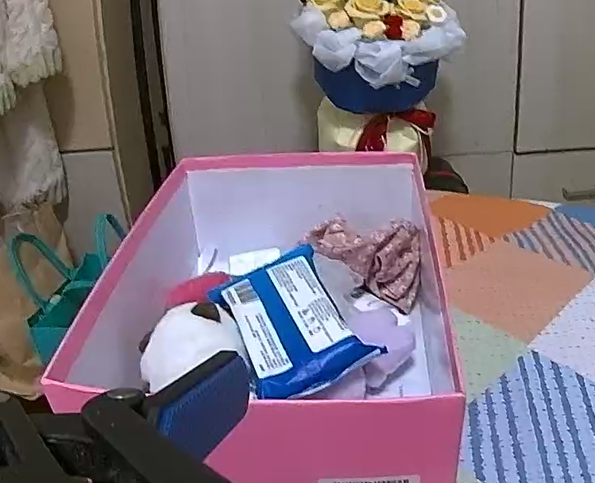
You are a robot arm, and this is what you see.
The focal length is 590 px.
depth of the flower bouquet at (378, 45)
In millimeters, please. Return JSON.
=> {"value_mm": 812}
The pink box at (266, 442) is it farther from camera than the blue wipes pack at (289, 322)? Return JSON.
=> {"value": false}
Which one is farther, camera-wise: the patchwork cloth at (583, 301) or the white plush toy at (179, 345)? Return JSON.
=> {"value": "patchwork cloth"}
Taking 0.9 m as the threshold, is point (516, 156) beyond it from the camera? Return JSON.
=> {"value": true}
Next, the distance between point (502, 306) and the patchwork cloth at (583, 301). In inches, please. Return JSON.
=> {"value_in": 2.8}
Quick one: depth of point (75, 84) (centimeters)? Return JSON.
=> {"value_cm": 122.7}
